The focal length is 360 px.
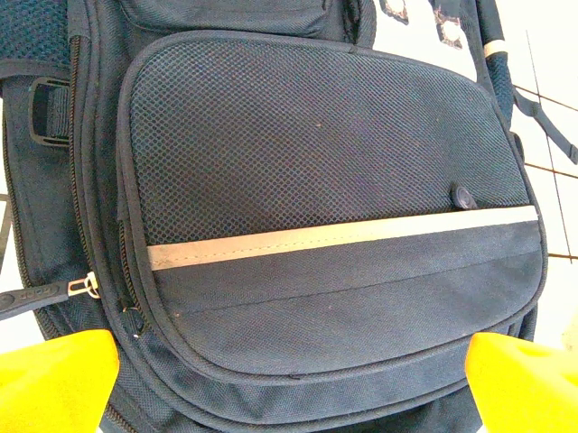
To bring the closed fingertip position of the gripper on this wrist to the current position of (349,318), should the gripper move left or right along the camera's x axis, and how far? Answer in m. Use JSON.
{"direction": "right", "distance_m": 0.026}

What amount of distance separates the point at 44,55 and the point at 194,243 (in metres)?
0.124

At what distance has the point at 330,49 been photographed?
0.184 metres

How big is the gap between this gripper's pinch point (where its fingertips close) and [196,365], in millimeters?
59

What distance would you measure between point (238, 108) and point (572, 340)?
0.402 meters

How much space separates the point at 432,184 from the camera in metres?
0.192

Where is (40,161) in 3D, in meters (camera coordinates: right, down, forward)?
(-0.114, -0.026, 0.164)

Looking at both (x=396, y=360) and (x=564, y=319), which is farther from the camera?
(x=564, y=319)

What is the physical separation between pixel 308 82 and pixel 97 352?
0.471 ft

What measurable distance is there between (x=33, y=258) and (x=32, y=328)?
0.141 ft

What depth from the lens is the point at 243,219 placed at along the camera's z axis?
14.8cm

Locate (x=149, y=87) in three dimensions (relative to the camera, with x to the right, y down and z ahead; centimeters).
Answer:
(-5.7, -5.4, 14.6)

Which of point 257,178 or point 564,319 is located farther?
point 564,319

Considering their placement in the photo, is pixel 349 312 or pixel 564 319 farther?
pixel 564 319

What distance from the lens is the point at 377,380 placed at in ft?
0.579

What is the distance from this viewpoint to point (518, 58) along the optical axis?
43.4 centimetres

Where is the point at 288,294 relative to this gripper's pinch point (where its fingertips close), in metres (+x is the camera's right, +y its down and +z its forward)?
(-0.001, -0.003, 0.054)

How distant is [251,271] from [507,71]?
300 mm

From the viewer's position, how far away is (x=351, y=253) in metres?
0.160

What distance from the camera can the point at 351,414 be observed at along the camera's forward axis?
0.172 meters

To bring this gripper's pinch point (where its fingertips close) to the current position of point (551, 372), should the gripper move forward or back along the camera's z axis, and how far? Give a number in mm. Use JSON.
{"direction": "back", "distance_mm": 24}

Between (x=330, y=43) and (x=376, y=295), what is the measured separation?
12.8 cm

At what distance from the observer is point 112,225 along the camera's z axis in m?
0.148

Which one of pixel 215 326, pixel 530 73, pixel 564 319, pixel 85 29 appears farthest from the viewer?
pixel 530 73

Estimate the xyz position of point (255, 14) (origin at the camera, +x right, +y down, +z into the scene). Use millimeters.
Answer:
(-16, -100, 175)

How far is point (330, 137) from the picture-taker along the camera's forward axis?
17.1cm

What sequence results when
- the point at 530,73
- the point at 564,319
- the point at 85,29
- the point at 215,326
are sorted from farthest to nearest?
the point at 530,73, the point at 564,319, the point at 85,29, the point at 215,326
